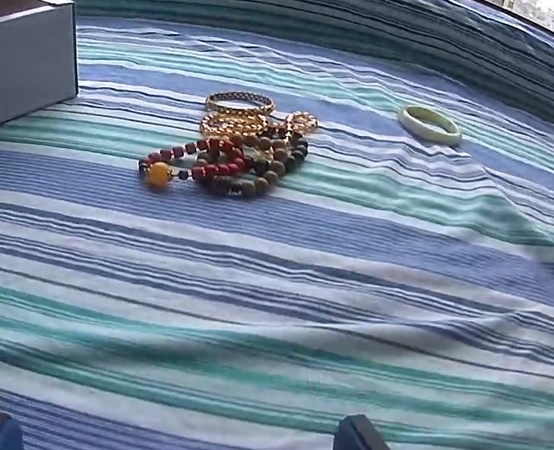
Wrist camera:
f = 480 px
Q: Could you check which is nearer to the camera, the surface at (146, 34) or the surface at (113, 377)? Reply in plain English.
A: When the surface at (146, 34) and the surface at (113, 377) are compared by distance to the camera, the closer is the surface at (113, 377).
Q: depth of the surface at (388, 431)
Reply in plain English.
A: From where the picture was taken, the surface at (388, 431) is about 22.4 cm away.
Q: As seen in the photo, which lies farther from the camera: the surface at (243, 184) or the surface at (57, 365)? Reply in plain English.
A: Checking the surface at (243, 184) against the surface at (57, 365), the farther from the camera turns out to be the surface at (243, 184).
